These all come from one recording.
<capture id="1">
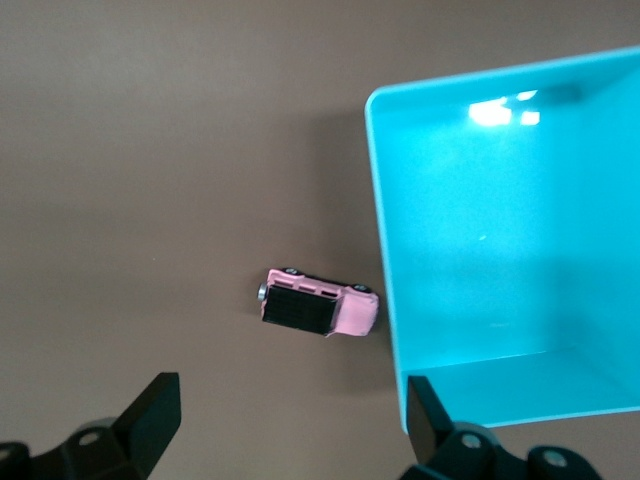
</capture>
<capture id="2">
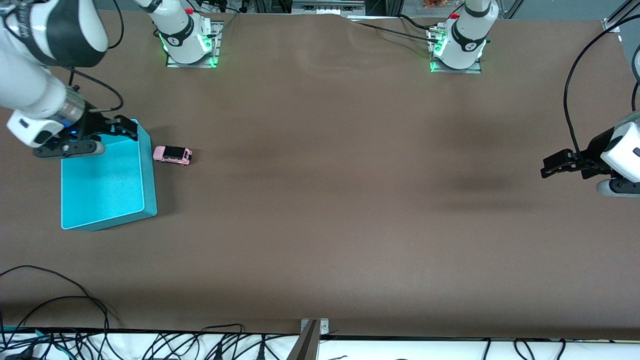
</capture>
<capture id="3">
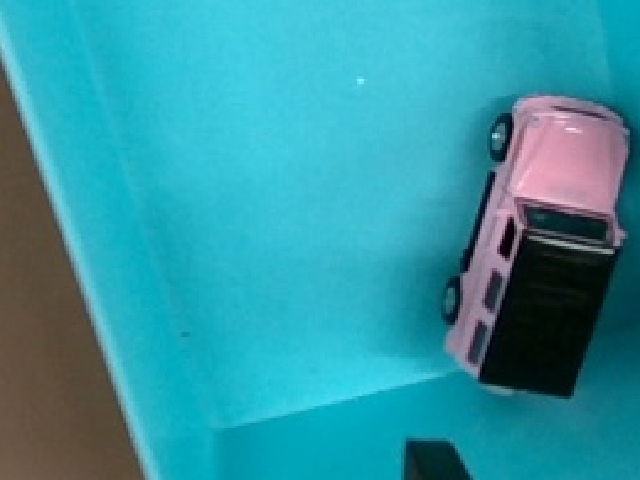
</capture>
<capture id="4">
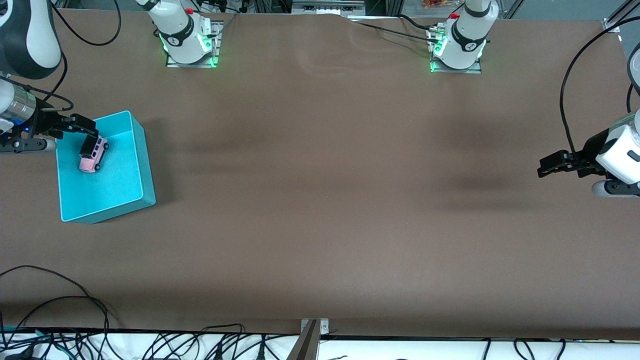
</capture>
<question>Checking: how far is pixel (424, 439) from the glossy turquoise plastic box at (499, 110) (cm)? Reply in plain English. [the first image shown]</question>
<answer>The straight-line distance between pixel (424, 439) and the glossy turquoise plastic box at (499, 110) is 37.6cm.</answer>
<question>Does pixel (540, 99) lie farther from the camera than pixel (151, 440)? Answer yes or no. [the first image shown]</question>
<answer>Yes.</answer>
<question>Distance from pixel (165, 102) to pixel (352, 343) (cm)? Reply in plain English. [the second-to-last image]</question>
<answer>The actual distance between pixel (352, 343) and pixel (165, 102) is close to 14.7cm.</answer>
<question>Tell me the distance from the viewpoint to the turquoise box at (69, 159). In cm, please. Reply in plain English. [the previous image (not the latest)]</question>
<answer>The camera is separated from the turquoise box at (69, 159) by 34.3cm.</answer>
